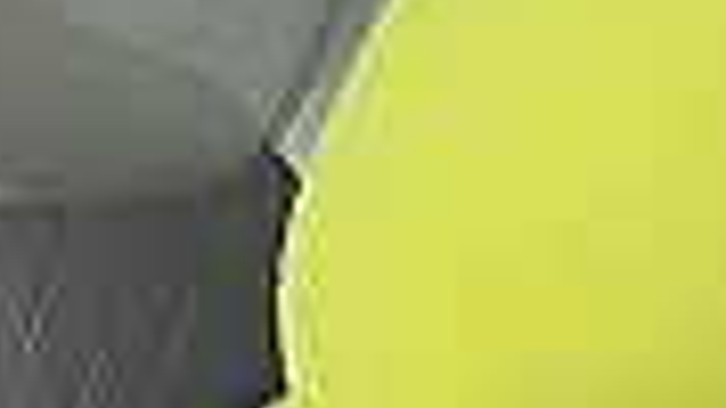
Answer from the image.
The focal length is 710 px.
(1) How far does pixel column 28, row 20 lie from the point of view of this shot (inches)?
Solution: About 14.3 inches
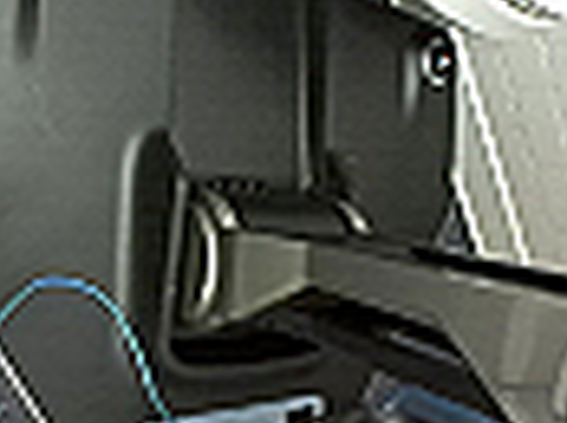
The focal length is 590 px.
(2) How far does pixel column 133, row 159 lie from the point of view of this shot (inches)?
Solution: About 20.8 inches
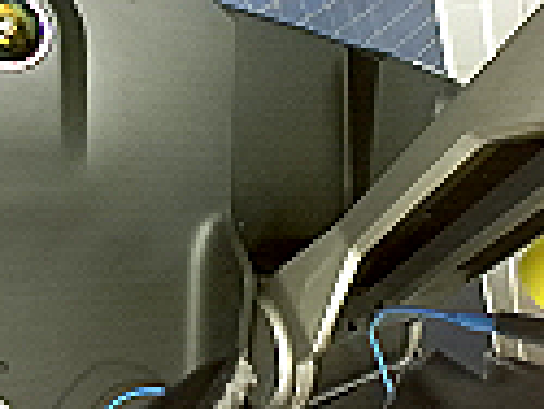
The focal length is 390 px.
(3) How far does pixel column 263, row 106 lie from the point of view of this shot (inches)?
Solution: About 16.6 inches
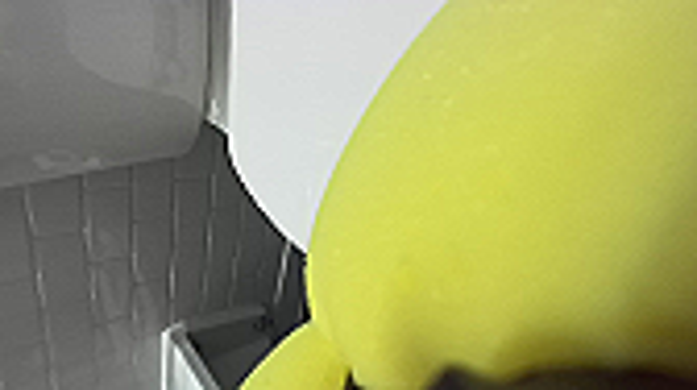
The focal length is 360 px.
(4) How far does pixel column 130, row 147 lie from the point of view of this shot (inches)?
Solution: About 20.1 inches
